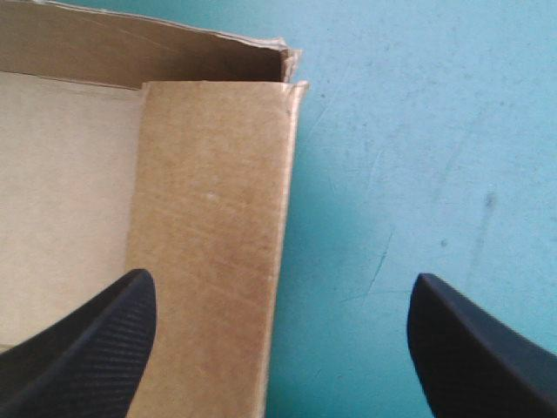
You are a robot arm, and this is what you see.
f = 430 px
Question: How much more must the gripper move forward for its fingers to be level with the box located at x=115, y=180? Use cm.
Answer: 14.9

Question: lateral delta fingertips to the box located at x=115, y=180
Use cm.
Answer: left 10.2

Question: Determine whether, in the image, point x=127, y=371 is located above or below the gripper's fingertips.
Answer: below

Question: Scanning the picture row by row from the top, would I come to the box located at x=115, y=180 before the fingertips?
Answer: yes

